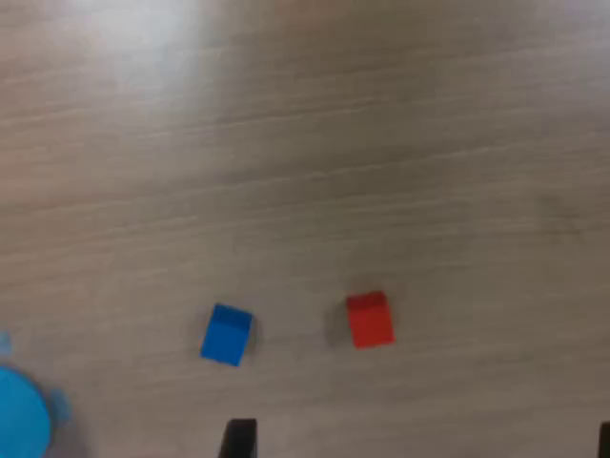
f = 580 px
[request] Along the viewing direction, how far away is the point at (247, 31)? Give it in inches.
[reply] 13.4 in.
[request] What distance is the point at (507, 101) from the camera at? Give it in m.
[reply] 0.351 m.
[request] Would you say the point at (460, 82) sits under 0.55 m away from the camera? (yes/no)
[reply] Yes.
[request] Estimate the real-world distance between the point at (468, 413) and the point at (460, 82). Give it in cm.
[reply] 21.7 cm.
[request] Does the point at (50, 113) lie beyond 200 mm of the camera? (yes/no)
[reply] Yes.
